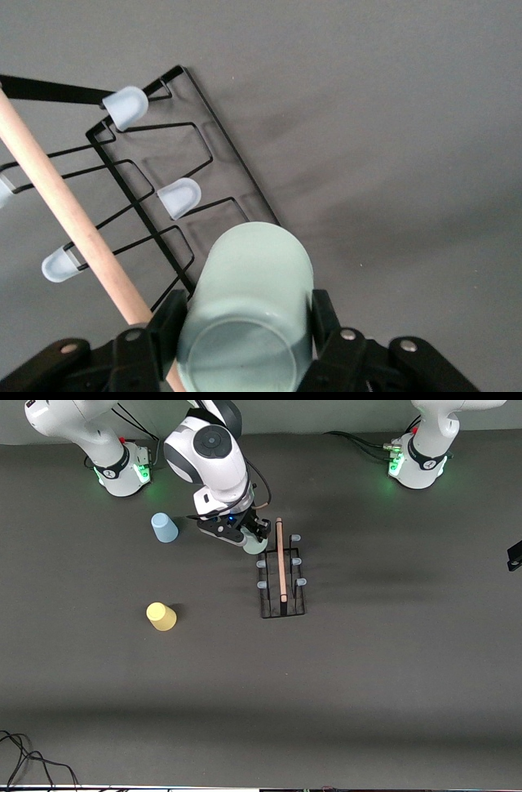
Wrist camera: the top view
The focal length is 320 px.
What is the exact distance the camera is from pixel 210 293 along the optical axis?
0.137 meters

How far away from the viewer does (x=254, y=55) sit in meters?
0.316

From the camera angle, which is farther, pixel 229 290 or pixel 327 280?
pixel 327 280

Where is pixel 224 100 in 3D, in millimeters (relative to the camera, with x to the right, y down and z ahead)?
(-40, -101, 328)

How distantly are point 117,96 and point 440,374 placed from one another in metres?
0.201

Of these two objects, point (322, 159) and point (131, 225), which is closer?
point (322, 159)

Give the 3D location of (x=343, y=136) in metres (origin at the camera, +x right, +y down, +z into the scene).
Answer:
(0.082, -0.062, 0.326)

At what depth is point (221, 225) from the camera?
356 mm

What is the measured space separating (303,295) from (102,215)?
0.991 ft

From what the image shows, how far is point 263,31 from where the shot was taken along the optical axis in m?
0.311

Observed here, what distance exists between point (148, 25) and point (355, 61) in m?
0.213

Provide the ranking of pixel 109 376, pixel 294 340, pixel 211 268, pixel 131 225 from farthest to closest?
pixel 131 225 → pixel 211 268 → pixel 294 340 → pixel 109 376

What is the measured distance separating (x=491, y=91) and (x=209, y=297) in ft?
1.093

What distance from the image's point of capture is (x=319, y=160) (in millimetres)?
333

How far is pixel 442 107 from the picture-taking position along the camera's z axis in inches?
12.26

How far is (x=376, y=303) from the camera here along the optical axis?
1.189 feet

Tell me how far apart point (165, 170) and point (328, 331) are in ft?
0.909

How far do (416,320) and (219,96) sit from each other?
33.5 centimetres

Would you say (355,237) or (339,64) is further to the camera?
(355,237)

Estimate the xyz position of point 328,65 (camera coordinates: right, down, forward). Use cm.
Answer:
(6.5, -13.1, 31.2)

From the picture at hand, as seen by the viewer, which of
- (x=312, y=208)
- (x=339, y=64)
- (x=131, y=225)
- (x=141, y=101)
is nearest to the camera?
(x=141, y=101)

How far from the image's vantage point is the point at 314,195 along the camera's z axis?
34.2 cm

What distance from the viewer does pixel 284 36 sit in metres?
0.310
